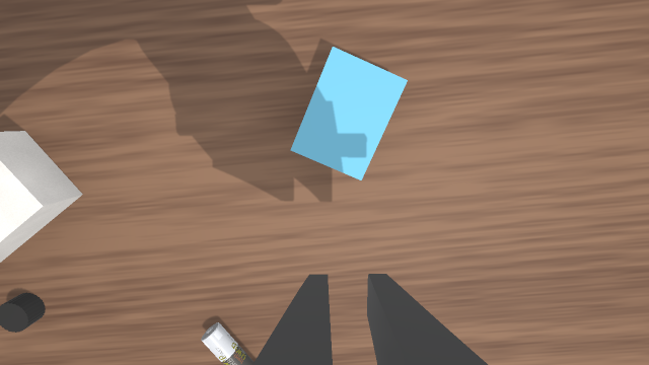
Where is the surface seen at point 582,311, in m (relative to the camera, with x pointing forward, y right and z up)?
(0.205, 0.172, -0.086)

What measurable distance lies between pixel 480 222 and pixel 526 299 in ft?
0.210

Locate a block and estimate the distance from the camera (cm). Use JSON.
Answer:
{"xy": [348, 114], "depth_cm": 15.9}

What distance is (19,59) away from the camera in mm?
181

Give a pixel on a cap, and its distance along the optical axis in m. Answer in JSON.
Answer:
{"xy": [21, 312], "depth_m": 0.199}

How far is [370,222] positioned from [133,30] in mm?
179

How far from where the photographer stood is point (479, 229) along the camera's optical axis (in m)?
0.195

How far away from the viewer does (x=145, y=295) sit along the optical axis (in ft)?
0.685

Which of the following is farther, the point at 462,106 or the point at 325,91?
the point at 462,106

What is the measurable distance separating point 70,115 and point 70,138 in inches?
0.56

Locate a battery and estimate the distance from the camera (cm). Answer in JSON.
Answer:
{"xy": [225, 347], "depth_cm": 20.1}

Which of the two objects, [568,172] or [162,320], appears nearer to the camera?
[568,172]

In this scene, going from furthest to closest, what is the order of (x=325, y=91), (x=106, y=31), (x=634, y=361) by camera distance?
(x=634, y=361)
(x=106, y=31)
(x=325, y=91)

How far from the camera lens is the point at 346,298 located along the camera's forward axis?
20.6 centimetres

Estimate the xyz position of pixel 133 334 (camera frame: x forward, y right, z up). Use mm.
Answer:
(215, -133, -106)

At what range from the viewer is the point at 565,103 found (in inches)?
7.07

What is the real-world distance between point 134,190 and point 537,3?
26.0 centimetres

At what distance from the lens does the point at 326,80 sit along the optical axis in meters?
0.156

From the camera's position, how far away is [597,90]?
178 mm

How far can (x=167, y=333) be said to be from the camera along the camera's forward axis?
214 millimetres
